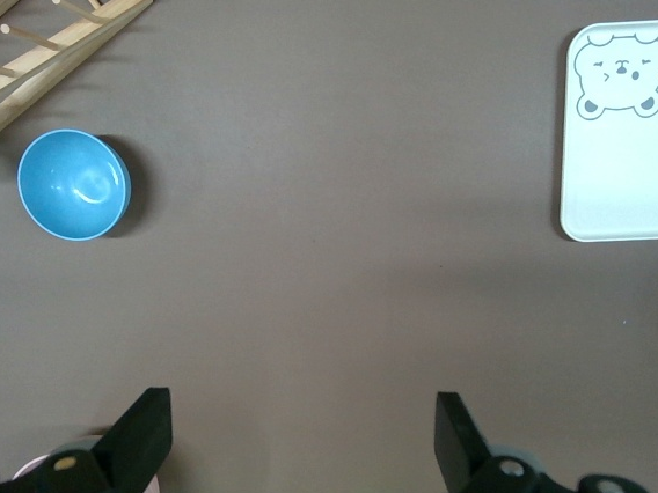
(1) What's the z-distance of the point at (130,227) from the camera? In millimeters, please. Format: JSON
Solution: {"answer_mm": 603}
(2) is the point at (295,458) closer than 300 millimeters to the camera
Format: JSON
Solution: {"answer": false}
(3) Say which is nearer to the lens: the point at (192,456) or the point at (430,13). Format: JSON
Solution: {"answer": "point at (430,13)"}
